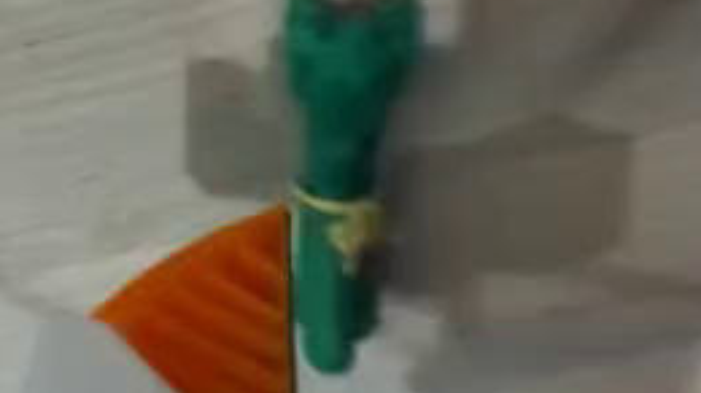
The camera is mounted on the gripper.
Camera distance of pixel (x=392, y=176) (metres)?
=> 0.273 m.
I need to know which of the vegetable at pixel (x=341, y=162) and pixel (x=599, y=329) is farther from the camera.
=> Pixel (x=599, y=329).
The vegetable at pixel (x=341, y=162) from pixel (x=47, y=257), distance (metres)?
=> 0.099 m.
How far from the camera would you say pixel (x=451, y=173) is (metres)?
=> 0.272 m.
